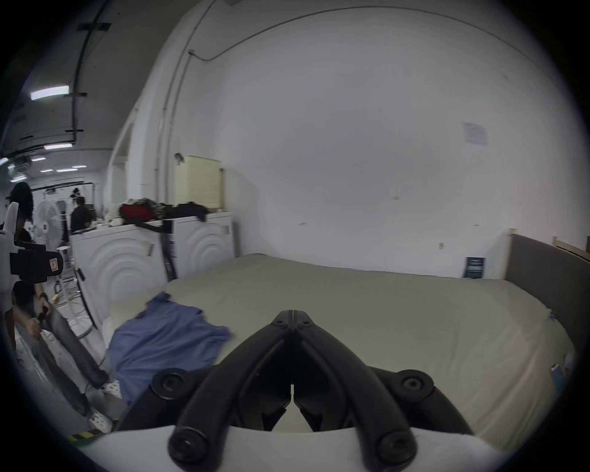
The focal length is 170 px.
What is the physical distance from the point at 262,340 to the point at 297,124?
1401mm

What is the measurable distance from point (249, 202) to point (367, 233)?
38.43 inches

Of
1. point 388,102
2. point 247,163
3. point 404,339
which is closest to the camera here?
point 404,339

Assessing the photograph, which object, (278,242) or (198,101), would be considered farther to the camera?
(198,101)

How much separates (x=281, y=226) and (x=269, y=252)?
25.3cm

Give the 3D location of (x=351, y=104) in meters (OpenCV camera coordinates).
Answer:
(0.392, -0.925, 0.955)

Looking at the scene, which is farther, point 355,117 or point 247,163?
point 247,163

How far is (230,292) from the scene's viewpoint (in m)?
0.727

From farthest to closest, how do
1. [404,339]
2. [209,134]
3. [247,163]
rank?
[209,134] > [247,163] > [404,339]

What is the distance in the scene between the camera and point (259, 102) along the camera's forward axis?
49.26 inches

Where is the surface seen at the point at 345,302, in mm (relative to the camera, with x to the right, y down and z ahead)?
(207, 269, 660)

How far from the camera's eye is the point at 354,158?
1.029 m

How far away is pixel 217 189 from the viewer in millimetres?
1433

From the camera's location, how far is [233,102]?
1.373 m

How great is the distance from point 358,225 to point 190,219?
3.613ft

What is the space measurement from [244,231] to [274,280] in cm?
78.5

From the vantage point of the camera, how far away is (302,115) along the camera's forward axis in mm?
1119

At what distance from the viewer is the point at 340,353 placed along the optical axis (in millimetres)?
62

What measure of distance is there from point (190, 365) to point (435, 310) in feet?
2.798

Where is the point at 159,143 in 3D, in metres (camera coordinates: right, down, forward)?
(-1.450, -0.992, 1.328)

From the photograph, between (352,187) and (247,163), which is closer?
(352,187)

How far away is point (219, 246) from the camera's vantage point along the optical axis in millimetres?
1268

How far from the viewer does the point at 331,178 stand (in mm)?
1121
